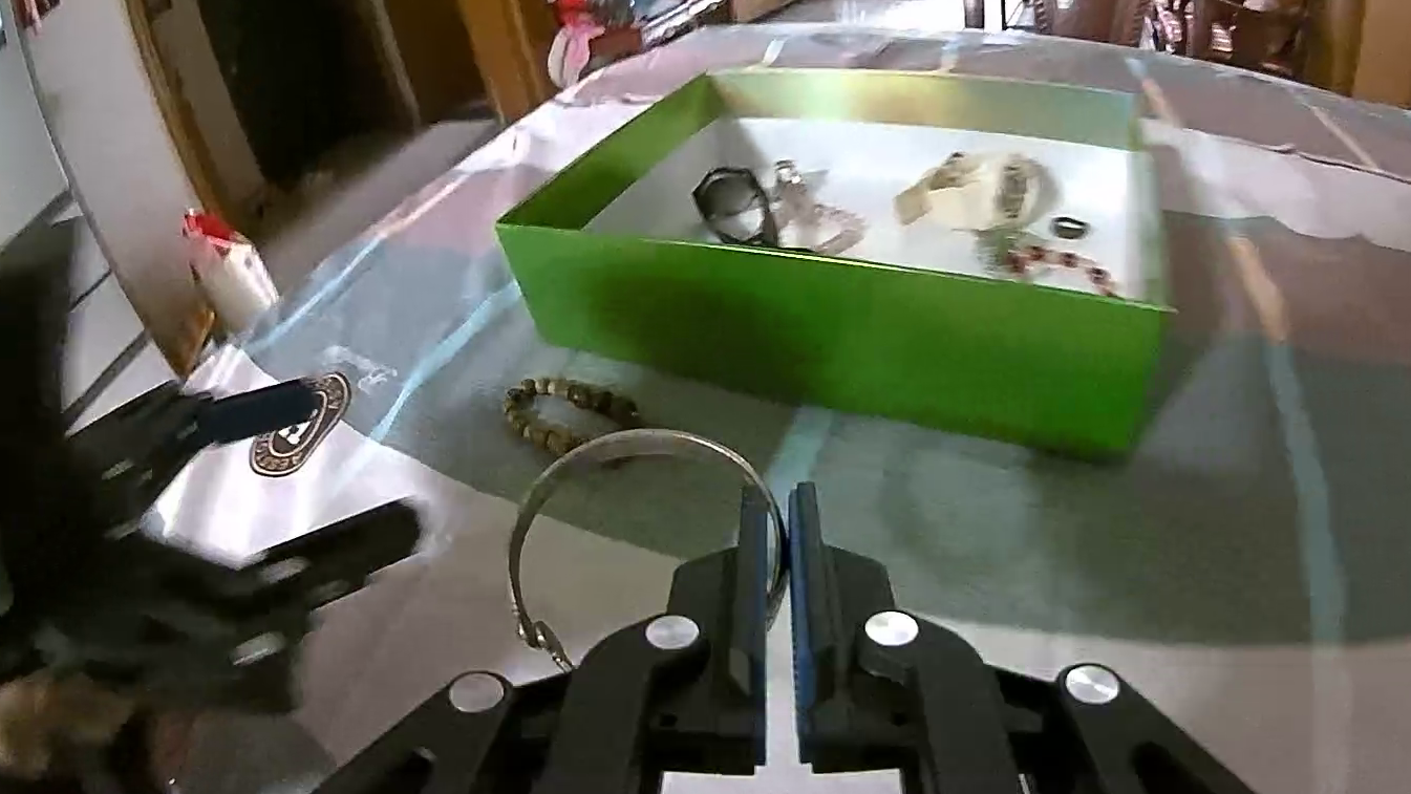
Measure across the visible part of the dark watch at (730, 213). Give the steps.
Actual size ≈ 4.1 cm
Edge pixels: (704, 224), (768, 199)
Size in the image = √((768 − 704)² + (224 − 199)²) = 69 px
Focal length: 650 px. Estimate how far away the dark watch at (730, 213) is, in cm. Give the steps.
Distance from the camera = focal length × actual size ÷ size in the image = 650 × 4.1 ÷ 69 = 38.6 cm
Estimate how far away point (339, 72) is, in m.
3.50
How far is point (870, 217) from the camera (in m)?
0.36
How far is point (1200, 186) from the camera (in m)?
0.35
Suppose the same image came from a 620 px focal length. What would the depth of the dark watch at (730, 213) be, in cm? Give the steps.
Distance from the camera = focal length × actual size ÷ size in the image = 620 × 4.1 ÷ 69 = 36.8 cm
